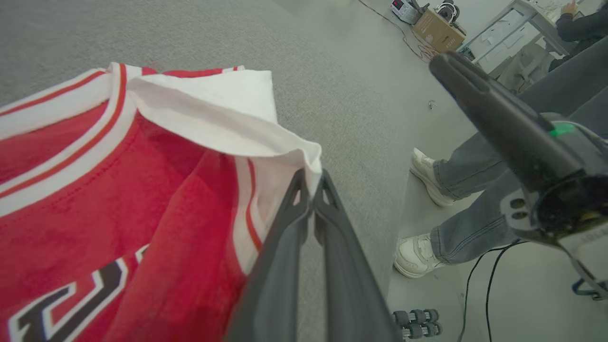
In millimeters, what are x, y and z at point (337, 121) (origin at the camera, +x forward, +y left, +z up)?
(264, -38, 49)

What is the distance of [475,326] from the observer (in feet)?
2.210

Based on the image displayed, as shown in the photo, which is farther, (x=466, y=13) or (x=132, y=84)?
(x=466, y=13)

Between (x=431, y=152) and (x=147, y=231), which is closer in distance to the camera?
(x=147, y=231)

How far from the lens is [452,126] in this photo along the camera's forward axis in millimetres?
1518

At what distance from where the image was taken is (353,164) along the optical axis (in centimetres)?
23.7

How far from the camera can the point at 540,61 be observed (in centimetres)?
166.7

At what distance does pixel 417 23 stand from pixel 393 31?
608mm

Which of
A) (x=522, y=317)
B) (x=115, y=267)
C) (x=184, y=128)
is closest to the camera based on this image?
(x=115, y=267)

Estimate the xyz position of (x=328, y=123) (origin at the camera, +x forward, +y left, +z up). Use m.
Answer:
(0.254, -0.027, 0.045)

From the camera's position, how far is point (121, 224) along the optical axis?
109mm

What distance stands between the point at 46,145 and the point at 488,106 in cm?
22.2

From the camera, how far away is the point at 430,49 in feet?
8.135

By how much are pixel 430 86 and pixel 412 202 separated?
136.5 centimetres

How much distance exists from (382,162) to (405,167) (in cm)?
4.3

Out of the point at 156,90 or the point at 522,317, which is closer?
the point at 156,90

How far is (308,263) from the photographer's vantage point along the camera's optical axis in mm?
152

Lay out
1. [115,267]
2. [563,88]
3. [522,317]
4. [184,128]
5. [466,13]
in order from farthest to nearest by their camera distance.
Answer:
[466,13], [522,317], [563,88], [184,128], [115,267]

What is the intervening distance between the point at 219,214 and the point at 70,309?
7.0 cm

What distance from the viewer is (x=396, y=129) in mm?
336

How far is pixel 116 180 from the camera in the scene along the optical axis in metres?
0.118

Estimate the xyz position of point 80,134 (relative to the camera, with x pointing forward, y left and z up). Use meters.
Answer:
(0.119, 0.119, 0.016)
